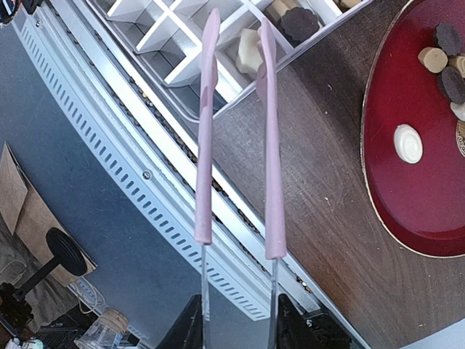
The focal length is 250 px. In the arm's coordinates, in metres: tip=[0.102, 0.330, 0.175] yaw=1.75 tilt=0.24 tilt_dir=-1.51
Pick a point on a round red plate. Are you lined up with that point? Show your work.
Round red plate: at (418, 199)
Going straight down, the gripper lands at: (278, 165)
Gap right in the image: about 0.160 m
Gap up in the image: about -0.027 m
Image right, in the arm's axes = (cos(yaw), sin(yaw)) = (cos(1.75), sin(1.75)) = (-0.178, 0.984)
Image up, in the arm's axes = (-sin(yaw), cos(yaw)) = (-0.984, -0.178)
Move = gap right * image right + gap up * image up = 0.160 * (-0.178, 0.984) + (-0.027) * (-0.984, -0.178) = (-0.002, 0.162) m
New position = tip + move = (0.102, 0.330) + (-0.002, 0.162) = (0.100, 0.492) m
Distance to move = sqrt((-0.002)^2 + 0.162^2) = 0.162 m
Lined up (within 0.02 m)? 0.162 >= 0.02, so no
